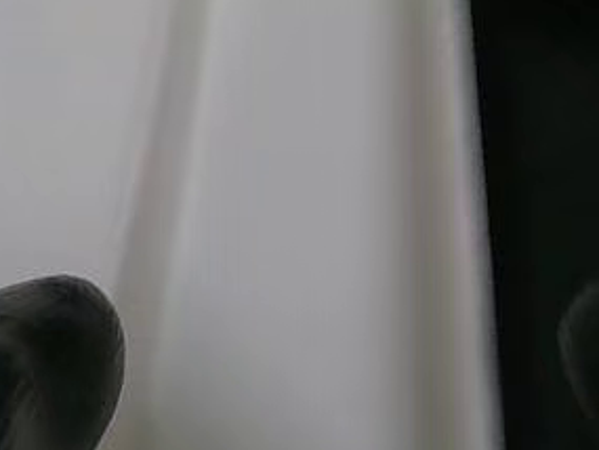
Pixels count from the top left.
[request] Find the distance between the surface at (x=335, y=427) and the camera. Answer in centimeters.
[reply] Estimated at 13.3 centimeters.
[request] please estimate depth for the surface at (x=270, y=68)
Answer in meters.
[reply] The depth is 0.184 meters.
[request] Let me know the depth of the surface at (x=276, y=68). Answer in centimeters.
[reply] The camera is 18.4 centimeters from the surface at (x=276, y=68).
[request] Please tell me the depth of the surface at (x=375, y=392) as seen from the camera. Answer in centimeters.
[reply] Roughly 13.5 centimeters.
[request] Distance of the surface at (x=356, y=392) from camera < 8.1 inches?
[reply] yes
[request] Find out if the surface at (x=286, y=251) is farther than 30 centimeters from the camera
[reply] no
